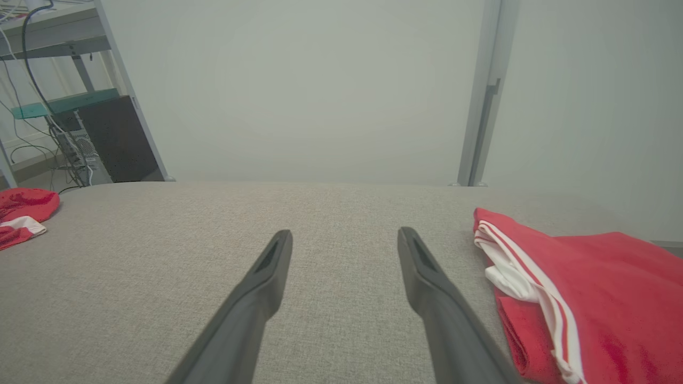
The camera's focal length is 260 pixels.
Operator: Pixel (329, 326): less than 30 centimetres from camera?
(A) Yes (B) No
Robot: A
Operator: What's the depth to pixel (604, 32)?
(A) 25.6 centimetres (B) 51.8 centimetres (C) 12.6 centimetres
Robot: B
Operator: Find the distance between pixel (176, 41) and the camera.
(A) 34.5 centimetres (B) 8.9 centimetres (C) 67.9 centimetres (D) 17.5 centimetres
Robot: C
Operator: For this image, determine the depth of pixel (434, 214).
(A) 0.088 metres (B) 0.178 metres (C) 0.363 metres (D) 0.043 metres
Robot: C
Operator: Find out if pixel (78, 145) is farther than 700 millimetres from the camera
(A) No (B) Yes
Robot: B
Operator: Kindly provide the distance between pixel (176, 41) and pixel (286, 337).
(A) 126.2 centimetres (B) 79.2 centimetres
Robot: B
